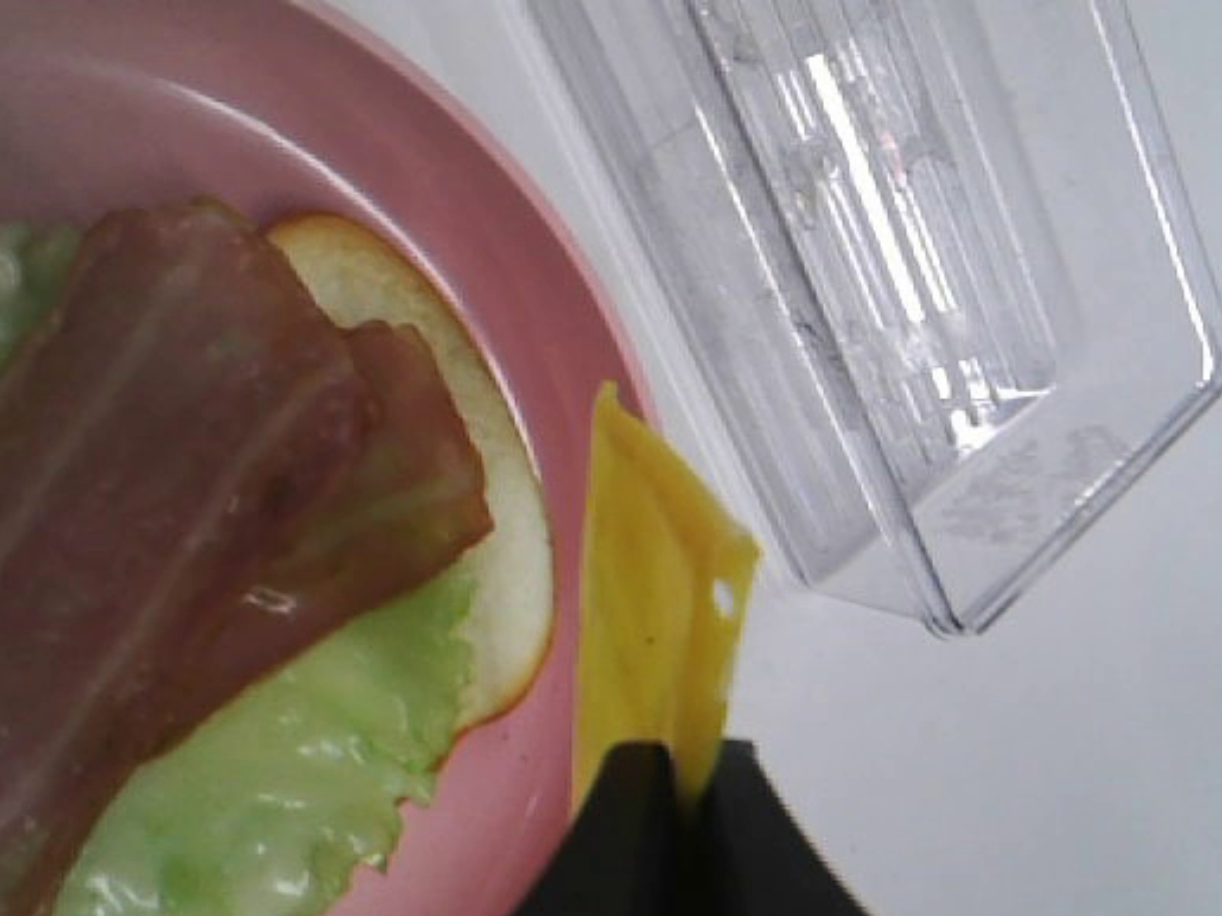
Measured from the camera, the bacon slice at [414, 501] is 197 mm away.
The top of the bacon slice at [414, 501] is 40 mm above the table.
